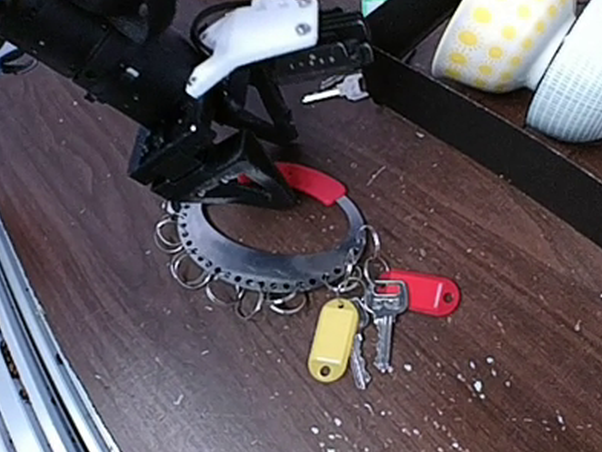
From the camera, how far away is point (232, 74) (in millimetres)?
272

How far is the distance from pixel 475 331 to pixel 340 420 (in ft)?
0.291

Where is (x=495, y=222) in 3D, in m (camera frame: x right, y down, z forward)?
(0.118, -0.003, 0.303)

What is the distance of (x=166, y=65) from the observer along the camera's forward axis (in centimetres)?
25.1

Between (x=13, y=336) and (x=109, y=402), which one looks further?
(x=13, y=336)

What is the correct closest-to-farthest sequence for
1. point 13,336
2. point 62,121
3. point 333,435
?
1. point 333,435
2. point 13,336
3. point 62,121

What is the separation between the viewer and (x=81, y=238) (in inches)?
14.97

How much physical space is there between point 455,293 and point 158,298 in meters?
0.190

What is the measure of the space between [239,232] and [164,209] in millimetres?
66

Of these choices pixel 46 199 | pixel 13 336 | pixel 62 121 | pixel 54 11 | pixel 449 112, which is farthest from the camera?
pixel 62 121

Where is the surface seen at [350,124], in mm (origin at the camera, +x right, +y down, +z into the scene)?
(35, -72, 367)

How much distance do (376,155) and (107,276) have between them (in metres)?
0.207

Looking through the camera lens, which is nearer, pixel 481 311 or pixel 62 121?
pixel 481 311

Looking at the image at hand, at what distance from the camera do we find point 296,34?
23.8 centimetres

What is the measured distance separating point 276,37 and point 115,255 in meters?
0.207

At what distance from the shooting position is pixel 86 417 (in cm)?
30.5

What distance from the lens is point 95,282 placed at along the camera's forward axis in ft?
1.168

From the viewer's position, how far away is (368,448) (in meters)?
0.258

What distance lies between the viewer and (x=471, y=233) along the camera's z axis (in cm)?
30.3

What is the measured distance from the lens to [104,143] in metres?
0.428

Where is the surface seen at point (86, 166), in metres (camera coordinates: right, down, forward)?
(-0.183, -0.053, 0.420)

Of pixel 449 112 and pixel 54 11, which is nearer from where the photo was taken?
pixel 54 11

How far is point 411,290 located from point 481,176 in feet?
0.295
